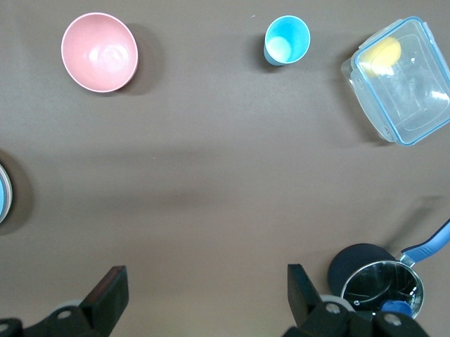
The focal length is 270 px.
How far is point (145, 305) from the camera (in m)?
0.636
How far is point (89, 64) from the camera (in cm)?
51.8
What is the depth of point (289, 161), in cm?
57.9
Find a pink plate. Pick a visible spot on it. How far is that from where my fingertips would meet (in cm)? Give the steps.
Where the fingertips would meet: pixel (208, 268), depth: about 16.4 cm
Pink plate: pixel (99, 48), depth: about 51.8 cm
Forward = object depth - fingertip depth = 51.8 - 16.4 = 35.4 cm
Right of the fingertips: about -23.3 cm
Down from the fingertips: about -29.2 cm
Straight-line distance = sqrt(forward^2 + right^2 + down^2) = sqrt(35.4^2 + (-23.3)^2 + (-29.2)^2) = 51.5 cm
